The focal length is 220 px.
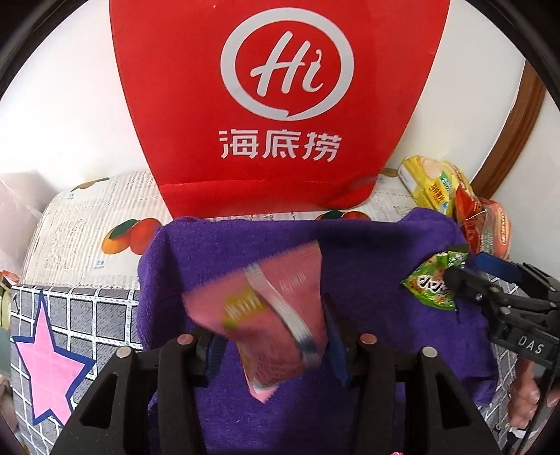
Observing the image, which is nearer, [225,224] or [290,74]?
[290,74]

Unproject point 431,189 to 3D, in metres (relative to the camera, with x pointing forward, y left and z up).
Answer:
(0.245, -0.224, 0.077)

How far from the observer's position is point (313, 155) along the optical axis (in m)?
0.166

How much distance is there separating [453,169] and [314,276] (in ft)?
1.112

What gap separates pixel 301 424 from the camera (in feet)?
0.398

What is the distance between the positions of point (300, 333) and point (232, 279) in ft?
0.121

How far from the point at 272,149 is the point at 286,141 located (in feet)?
0.041

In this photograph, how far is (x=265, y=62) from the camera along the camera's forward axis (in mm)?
96

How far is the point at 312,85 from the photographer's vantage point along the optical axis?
0.112 metres

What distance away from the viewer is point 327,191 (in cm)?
20.7

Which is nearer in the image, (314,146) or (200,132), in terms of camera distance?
(200,132)

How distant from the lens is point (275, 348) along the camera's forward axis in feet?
0.267

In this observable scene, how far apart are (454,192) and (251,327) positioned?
0.328 metres

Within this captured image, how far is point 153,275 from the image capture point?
0.146 metres

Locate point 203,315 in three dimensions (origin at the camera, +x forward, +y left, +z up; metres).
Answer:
(0.074, 0.027, -0.027)

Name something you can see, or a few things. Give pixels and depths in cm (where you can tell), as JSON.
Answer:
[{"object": "pink snack packet", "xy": [269, 315], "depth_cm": 8.4}, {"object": "purple towel", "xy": [367, 252], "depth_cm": 19.9}, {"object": "fruit-print cloth", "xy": [91, 224]}, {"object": "red paper bag", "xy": [280, 105], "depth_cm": 12.5}, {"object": "pink star", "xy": [49, 353]}]

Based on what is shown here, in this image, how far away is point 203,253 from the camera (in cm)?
17.3

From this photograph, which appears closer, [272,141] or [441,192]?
[272,141]
